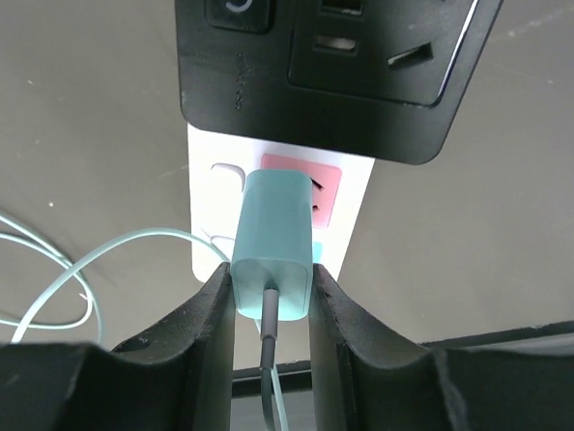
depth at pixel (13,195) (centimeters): 23.7
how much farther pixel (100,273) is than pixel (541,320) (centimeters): 3.8
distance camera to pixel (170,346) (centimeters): 7.2
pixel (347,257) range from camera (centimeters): 22.5
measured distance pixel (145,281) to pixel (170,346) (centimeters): 21.2
